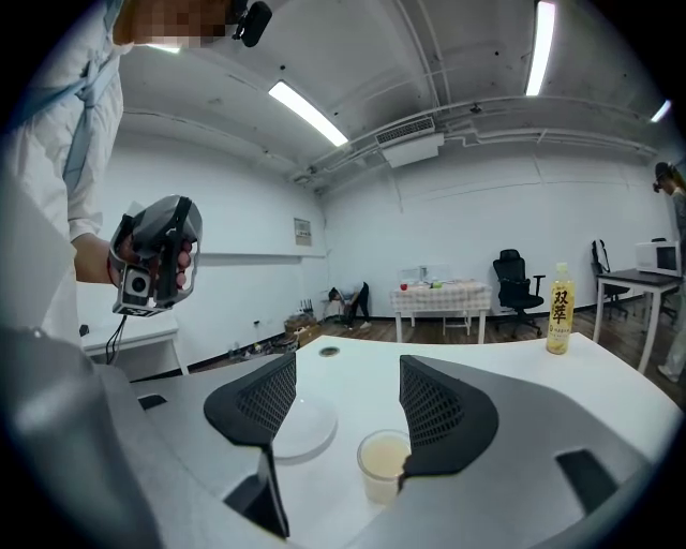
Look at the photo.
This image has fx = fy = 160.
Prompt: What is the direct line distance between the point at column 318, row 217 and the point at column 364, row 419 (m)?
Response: Roughly 3.64m.

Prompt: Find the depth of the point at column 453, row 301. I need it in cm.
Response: Its depth is about 138cm.

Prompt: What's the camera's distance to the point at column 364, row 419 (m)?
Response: Close to 0.22m.

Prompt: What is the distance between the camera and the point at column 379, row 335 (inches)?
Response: Roughly 95in.

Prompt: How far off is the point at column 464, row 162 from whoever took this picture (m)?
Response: Depth: 2.01m.

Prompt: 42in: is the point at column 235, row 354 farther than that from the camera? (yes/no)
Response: yes

